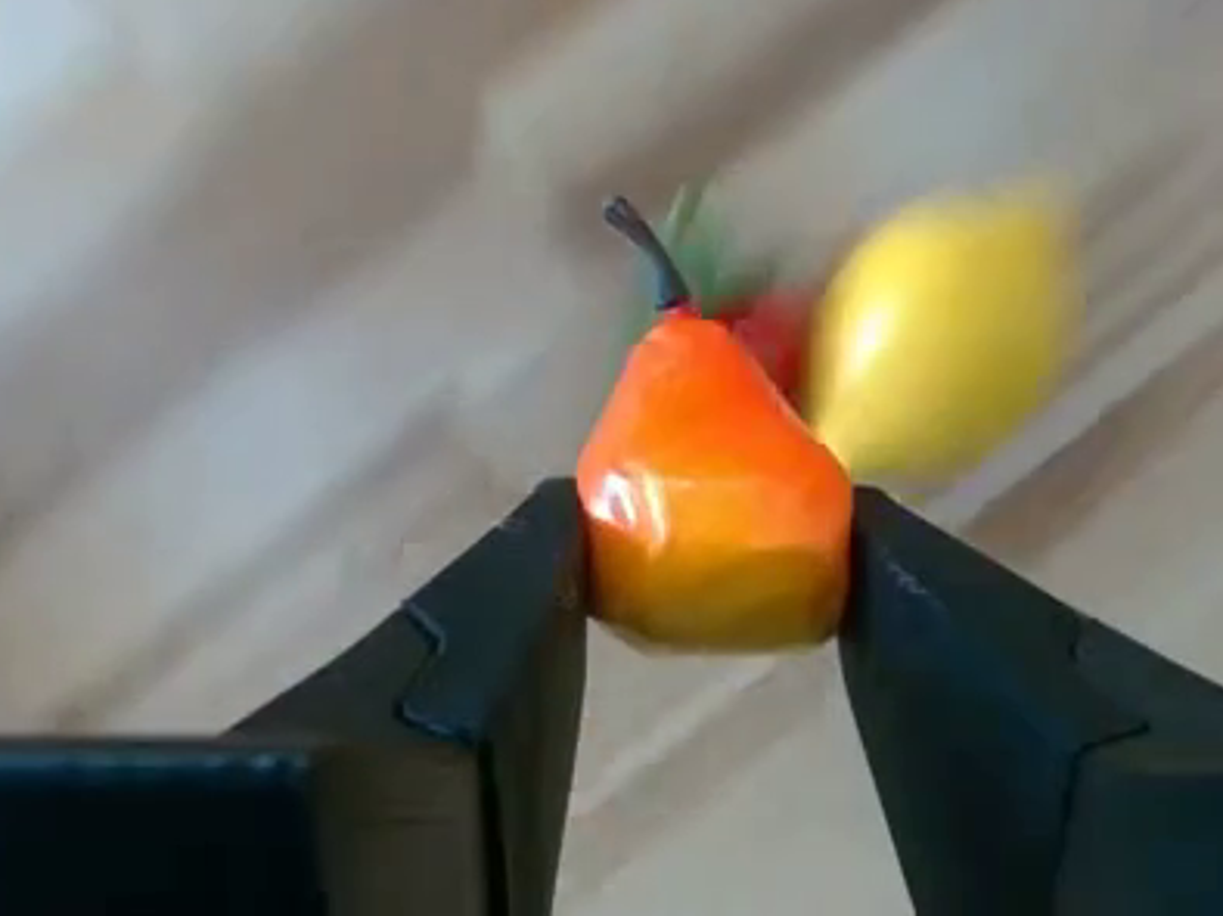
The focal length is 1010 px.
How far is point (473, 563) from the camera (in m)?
0.08
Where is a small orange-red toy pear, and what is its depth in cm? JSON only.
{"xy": [709, 498], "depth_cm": 9.3}
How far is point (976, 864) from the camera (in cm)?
7.0
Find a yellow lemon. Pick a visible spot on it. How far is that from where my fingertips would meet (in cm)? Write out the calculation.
Where the fingertips would meet: pixel (701, 539), depth: about 11.0 cm
Yellow lemon: pixel (945, 330), depth: about 17.2 cm
Forward = object depth - fingertip depth = 17.2 - 11.0 = 6.2 cm
Right of the fingertips: about 4.8 cm
Down from the fingertips: about -2.5 cm
Total distance = sqrt(forward^2 + right^2 + down^2) = sqrt(6.2^2 + 4.8^2 + (-2.5)^2) = 8.2 cm
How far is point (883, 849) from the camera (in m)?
0.21
